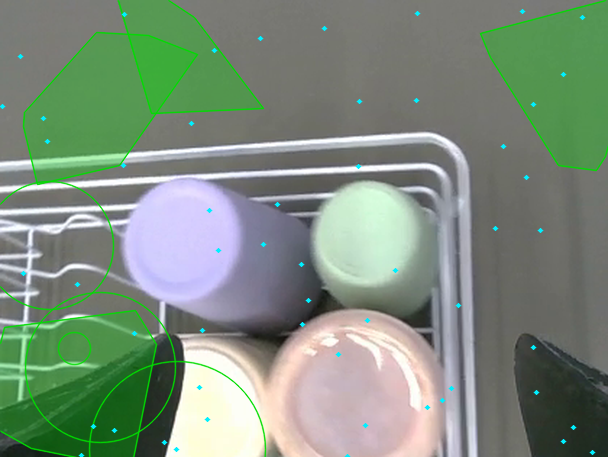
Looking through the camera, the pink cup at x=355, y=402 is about 252 millimeters away.
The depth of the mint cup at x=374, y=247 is 276 millimeters.
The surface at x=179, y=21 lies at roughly 476 millimeters from the camera.
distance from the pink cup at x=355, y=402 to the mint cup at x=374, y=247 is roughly 74 millimeters
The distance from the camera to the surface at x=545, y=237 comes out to 373 millimeters.
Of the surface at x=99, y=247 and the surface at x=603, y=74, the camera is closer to the surface at x=603, y=74.
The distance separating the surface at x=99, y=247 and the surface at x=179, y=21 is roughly 191 millimeters.
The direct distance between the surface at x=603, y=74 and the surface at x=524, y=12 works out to 73 millimeters.
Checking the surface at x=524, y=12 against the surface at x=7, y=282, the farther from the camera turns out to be the surface at x=7, y=282.
